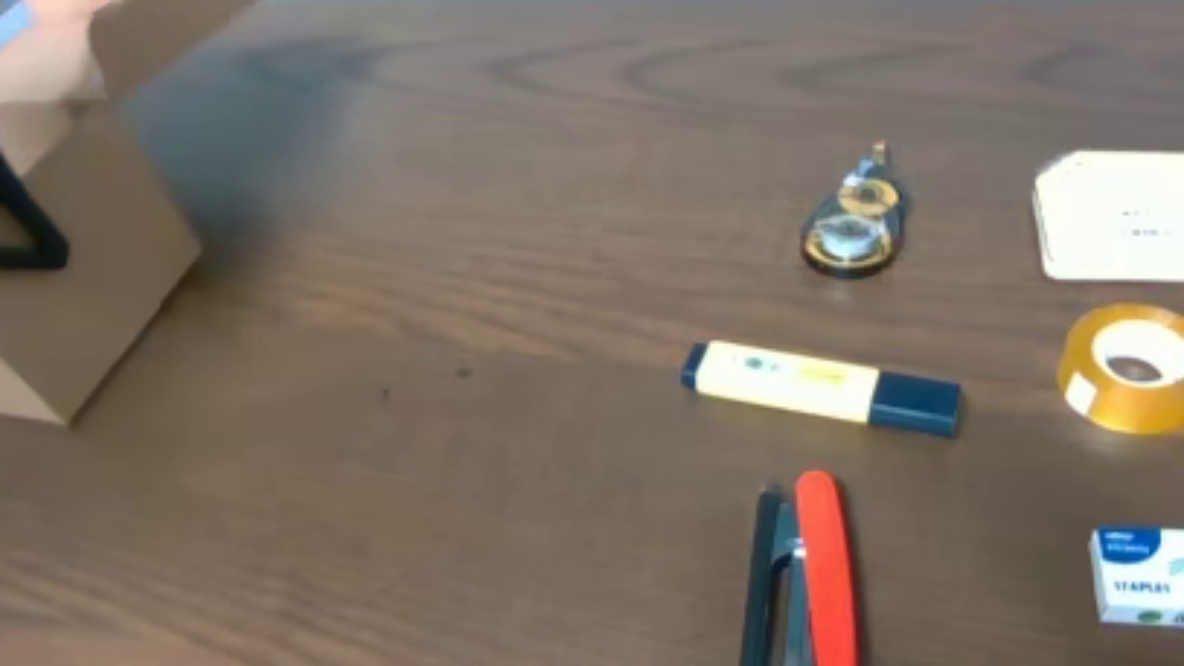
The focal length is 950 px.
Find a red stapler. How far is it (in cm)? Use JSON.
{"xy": [798, 539], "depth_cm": 34.7}
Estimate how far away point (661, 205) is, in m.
0.511
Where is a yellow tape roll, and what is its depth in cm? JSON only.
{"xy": [1141, 364], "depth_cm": 37.4}
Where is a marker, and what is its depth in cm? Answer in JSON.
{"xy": [734, 373], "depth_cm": 40.9}
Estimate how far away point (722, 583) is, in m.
0.362
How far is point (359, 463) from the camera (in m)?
0.428
